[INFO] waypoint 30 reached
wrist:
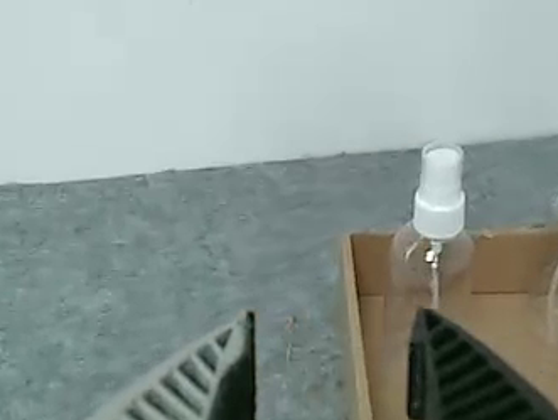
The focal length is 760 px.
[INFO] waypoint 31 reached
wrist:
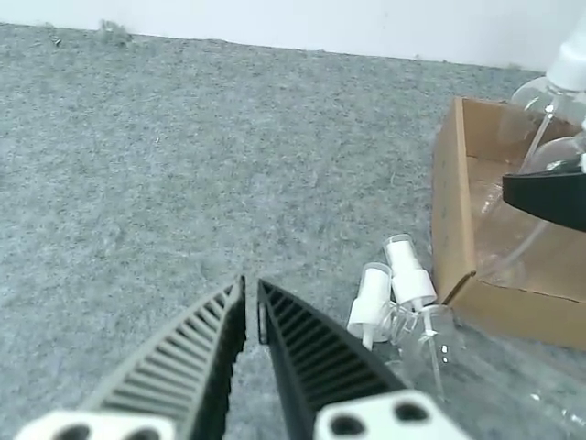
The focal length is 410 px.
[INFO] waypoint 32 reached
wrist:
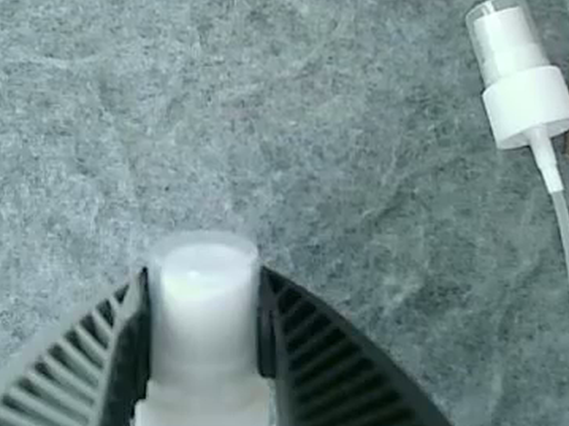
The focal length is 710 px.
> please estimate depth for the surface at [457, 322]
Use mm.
227 mm
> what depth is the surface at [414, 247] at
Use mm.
232 mm
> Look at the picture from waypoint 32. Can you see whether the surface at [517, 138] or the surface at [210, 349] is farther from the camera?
the surface at [517, 138]
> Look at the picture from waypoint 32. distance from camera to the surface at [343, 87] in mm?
243 mm
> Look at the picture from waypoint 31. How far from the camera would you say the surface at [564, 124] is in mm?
285 mm
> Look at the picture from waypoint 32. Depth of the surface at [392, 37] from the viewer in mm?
247 mm
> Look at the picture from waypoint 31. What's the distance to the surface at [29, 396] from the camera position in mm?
218 mm
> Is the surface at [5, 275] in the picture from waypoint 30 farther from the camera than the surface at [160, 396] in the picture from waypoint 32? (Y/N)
Y
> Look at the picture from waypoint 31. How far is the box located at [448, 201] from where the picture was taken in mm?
281 mm
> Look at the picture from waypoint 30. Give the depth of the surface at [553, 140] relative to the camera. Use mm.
638 mm
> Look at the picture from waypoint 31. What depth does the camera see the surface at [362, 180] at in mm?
341 mm
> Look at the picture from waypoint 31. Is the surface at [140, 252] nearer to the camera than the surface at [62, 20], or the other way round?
the surface at [140, 252]
